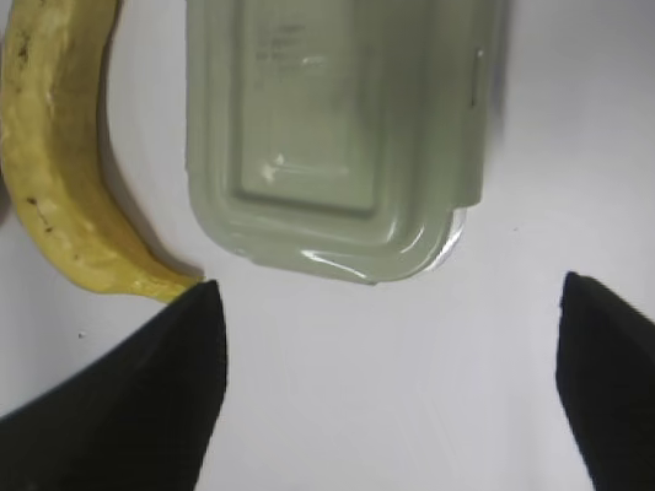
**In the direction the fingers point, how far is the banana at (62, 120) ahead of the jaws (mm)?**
165 mm more.

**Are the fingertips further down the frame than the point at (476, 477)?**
No.

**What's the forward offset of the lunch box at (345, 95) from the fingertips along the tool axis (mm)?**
The lunch box at (345, 95) is 87 mm ahead.

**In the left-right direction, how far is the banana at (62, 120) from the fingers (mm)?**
Something like 143 mm left.

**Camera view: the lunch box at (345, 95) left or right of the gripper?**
The answer is left.

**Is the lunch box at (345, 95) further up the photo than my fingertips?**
Yes.

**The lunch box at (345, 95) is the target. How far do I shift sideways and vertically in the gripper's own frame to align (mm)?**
Move the gripper 12 mm left and 23 mm up.

